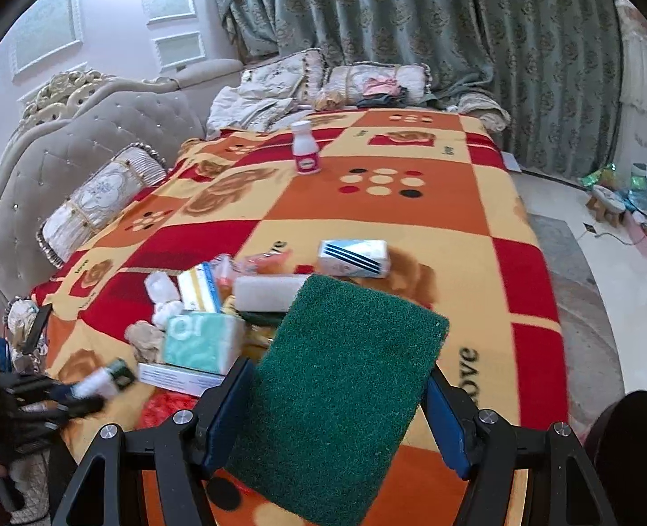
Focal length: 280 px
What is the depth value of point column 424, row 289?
The depth is 21.6 cm.

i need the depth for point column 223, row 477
Around 12.6 cm.

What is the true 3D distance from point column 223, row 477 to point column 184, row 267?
It's about 23.7 cm.

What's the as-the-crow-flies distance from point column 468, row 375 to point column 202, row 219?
I get 38.5 cm.

